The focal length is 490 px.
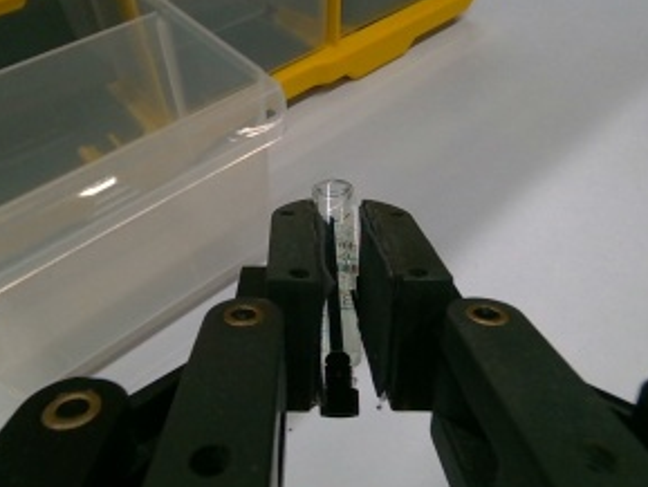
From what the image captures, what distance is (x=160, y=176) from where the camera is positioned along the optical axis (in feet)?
0.427

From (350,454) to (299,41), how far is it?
0.226 meters

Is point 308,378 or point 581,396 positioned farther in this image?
point 308,378

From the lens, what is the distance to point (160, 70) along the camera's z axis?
193mm

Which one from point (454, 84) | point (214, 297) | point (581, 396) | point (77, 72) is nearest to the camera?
point (581, 396)

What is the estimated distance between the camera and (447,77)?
32.9 cm

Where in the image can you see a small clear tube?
(339, 212)

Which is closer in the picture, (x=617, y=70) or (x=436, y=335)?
(x=436, y=335)

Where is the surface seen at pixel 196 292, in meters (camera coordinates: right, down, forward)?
(-0.058, 0.022, 0.218)

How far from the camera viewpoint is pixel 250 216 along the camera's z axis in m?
0.188

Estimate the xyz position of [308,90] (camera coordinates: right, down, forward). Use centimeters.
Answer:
(-1.1, -10.0, 31.7)

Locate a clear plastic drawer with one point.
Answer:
(57, 187)

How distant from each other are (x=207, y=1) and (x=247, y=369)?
0.709 feet

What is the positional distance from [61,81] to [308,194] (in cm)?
12.6

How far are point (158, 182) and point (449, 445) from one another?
0.317 feet

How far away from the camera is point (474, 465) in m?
0.069

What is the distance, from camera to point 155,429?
6.9cm

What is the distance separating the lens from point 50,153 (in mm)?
184

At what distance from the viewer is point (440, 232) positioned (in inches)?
9.51
